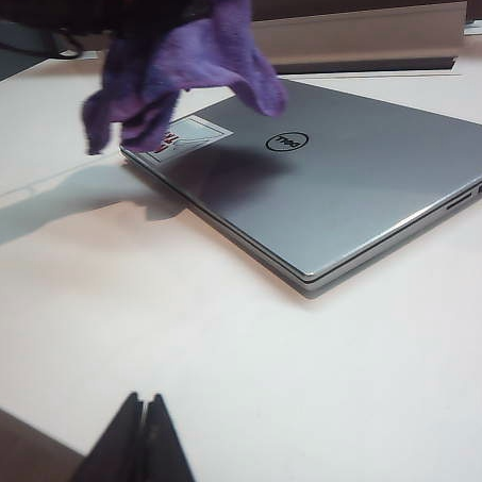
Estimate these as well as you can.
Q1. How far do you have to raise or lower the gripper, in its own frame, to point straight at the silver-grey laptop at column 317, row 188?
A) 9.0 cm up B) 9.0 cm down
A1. B) 9.0 cm down

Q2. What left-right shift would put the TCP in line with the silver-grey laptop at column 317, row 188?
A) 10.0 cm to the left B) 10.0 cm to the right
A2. B) 10.0 cm to the right

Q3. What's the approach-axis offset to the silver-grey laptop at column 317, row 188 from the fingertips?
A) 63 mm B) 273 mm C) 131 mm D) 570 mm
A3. B) 273 mm

